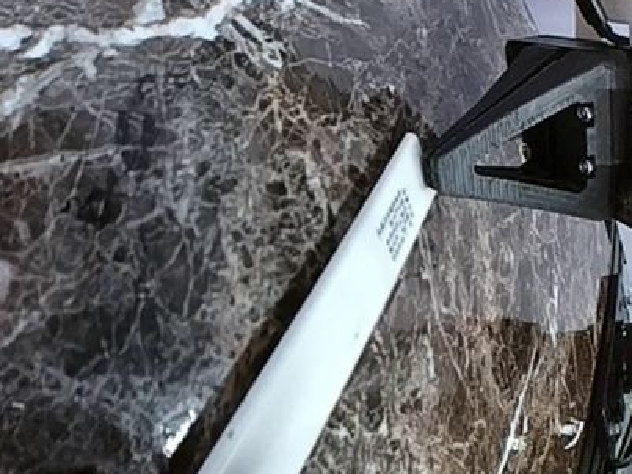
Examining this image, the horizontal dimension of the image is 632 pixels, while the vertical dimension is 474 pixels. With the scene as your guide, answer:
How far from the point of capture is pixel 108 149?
0.345 ft

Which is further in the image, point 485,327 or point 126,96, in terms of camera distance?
point 485,327

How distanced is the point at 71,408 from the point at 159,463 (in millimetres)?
23

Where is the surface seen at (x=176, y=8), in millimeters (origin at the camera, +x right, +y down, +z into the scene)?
(-35, -59, 126)

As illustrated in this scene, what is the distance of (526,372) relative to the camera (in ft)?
0.87

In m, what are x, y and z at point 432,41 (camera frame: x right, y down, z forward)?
(0.057, -0.094, 0.247)

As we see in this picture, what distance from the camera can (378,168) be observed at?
18.5 cm

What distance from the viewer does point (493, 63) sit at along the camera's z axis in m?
0.32

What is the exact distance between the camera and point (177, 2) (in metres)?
0.13

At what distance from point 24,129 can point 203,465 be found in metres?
0.08

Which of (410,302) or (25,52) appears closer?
(25,52)

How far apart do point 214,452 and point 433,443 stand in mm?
100

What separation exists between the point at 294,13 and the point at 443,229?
0.337 ft

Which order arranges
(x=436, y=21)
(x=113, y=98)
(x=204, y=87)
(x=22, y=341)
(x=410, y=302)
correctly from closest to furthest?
(x=22, y=341), (x=113, y=98), (x=204, y=87), (x=410, y=302), (x=436, y=21)

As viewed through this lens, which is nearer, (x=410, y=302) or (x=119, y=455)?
(x=119, y=455)

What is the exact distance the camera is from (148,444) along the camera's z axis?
0.10 m

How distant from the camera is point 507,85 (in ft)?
0.63

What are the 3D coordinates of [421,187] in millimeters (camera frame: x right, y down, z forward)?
(38, -18, 193)

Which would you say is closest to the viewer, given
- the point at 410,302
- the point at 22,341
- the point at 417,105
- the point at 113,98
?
the point at 22,341

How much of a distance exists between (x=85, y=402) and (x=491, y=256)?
0.20m

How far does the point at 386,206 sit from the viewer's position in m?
0.17

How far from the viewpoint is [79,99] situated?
10.1 centimetres

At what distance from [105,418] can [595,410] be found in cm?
39.6
